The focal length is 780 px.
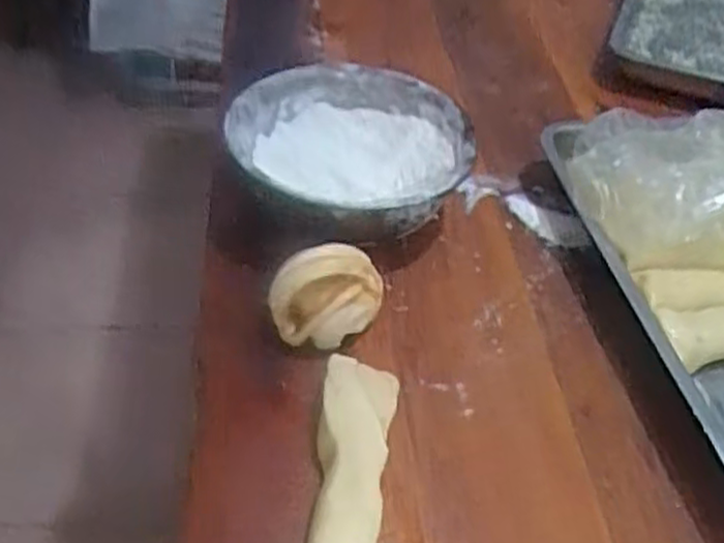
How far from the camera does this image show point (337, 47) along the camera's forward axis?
103.6 cm

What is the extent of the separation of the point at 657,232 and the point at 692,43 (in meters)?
0.535

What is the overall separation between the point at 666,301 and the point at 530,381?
0.137 meters

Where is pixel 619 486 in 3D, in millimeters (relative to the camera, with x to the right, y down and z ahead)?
(182, 153, 557)

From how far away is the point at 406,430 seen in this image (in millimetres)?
583

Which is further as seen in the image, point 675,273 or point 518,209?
point 518,209

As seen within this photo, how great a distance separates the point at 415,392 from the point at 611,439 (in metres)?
0.150

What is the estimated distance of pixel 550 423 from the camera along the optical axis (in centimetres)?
59.1

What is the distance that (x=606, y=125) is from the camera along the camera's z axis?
74.0 centimetres

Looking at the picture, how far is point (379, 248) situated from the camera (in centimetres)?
72.2

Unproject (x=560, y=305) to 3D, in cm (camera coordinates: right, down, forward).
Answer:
(17.3, 3.0, 68.3)

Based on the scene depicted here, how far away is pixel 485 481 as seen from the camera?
556mm

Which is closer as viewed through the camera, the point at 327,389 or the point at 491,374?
the point at 327,389

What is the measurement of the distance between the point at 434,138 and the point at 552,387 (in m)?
0.295

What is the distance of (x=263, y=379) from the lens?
2.119 ft

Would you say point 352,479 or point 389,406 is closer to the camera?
point 352,479

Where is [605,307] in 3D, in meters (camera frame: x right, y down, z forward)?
(0.208, 0.031, 0.670)

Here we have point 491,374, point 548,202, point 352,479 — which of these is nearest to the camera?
point 352,479

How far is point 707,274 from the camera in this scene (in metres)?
0.673

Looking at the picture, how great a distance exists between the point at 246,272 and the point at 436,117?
0.248 m

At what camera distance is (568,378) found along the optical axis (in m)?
0.626

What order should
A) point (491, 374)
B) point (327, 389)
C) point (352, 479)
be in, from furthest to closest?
point (491, 374) > point (327, 389) > point (352, 479)
